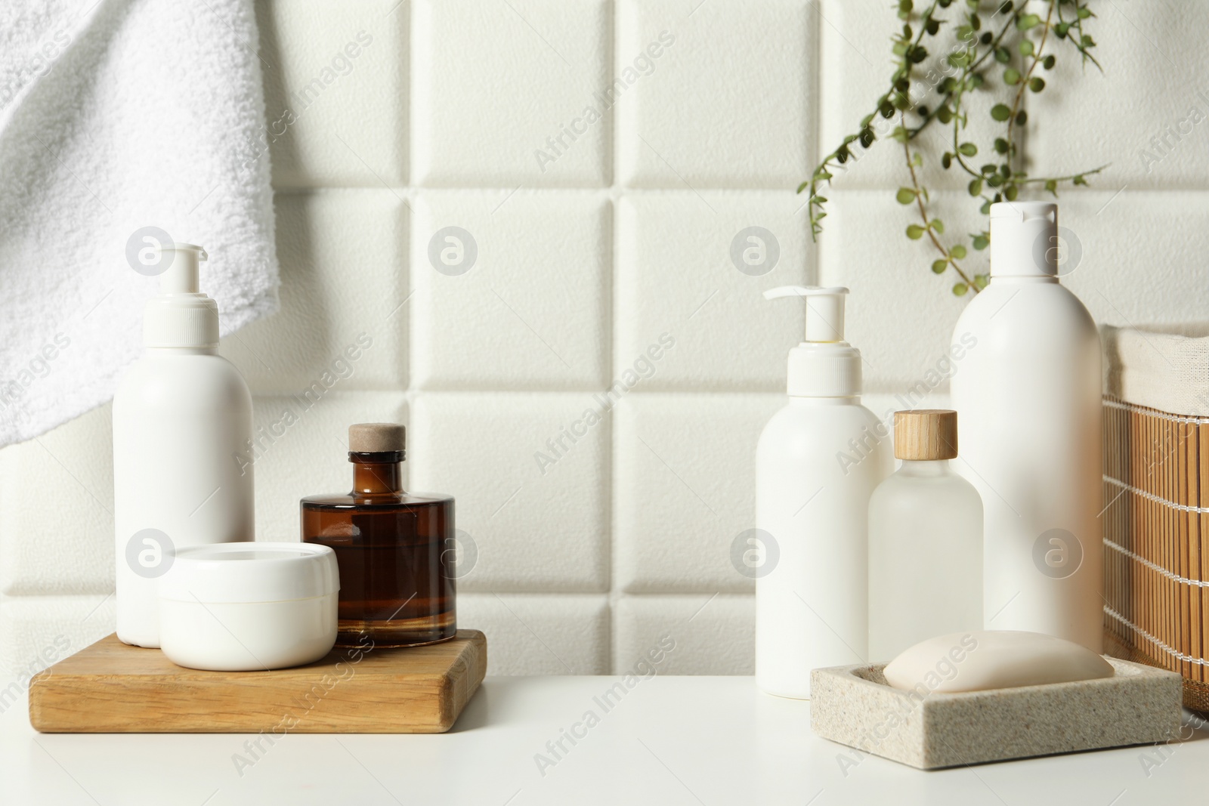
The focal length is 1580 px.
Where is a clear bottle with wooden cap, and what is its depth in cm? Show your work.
Pixel: (922, 539)
Edge pixels: (916, 643), (932, 409)
Size in pixels = √((932 - 916)² + (643 - 409)²) = 235 px
Real size ≈ 9.3 cm
Distance = focal length × real size / size in pixels = 1580 × 9.3 / 235 = 62.5 cm
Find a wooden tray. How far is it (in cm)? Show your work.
Pixel: (261, 695)
Edge pixels: (29, 699), (479, 680)
Size in pixels = √((479 - 29)² + (699 - 680)²) = 450 px
Real size ≈ 17.0 cm
Distance = focal length × real size / size in pixels = 1580 × 17.0 / 450 = 59.7 cm
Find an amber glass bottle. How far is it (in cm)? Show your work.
Pixel: (387, 546)
Edge pixels: (360, 423), (409, 646)
Size in pixels = √((409 - 360)² + (646 - 423)²) = 228 px
Real size ≈ 9.3 cm
Distance = focal length × real size / size in pixels = 1580 × 9.3 / 228 = 64.4 cm
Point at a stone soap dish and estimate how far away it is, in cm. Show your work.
Pixel: (991, 715)
Edge pixels: (810, 719), (1180, 712)
Size in pixels = √((1180 - 810)² + (719 - 712)²) = 370 px
Real size ≈ 13.2 cm
Distance = focal length × real size / size in pixels = 1580 × 13.2 / 370 = 56.4 cm
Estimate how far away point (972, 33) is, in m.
0.743
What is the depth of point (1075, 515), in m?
0.645
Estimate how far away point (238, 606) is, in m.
0.594
